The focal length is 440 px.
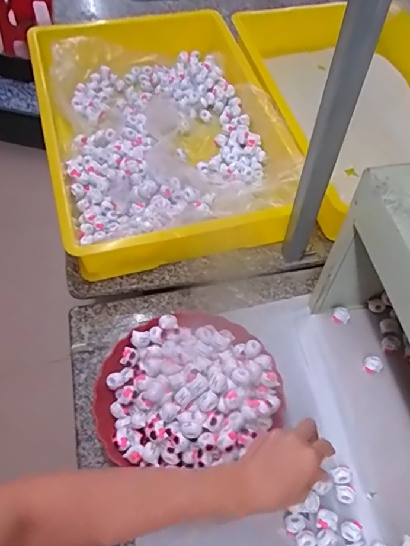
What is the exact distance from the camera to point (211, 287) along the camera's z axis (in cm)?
73.5

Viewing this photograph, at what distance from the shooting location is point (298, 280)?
0.748 m

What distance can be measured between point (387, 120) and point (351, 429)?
0.642 m

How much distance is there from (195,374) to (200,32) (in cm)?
83.9

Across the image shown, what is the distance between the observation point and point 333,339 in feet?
2.184

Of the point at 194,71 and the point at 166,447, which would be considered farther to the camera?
the point at 194,71

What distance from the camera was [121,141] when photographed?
84.0 centimetres

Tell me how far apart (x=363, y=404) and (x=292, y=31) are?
869 mm

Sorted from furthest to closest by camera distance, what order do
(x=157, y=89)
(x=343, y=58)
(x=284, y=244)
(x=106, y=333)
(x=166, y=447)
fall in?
1. (x=157, y=89)
2. (x=284, y=244)
3. (x=106, y=333)
4. (x=166, y=447)
5. (x=343, y=58)

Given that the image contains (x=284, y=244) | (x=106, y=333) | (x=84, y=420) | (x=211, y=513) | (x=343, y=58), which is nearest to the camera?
(x=211, y=513)

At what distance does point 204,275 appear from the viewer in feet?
2.449

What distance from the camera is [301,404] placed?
24.76 inches

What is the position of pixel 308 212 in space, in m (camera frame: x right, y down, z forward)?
(0.154, -0.088, 0.657)

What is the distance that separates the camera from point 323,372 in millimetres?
644

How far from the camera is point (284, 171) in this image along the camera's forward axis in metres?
0.763

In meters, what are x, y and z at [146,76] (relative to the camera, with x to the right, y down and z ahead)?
(-0.127, -0.425, 1.001)

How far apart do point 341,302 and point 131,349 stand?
1.096 ft

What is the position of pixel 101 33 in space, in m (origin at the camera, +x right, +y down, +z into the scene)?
(-0.219, -0.507, 0.989)

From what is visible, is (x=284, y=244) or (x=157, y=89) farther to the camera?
(x=157, y=89)

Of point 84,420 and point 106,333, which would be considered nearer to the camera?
point 84,420

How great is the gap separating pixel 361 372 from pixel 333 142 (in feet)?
1.065

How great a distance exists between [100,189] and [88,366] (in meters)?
0.313

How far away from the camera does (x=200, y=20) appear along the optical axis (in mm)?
1043
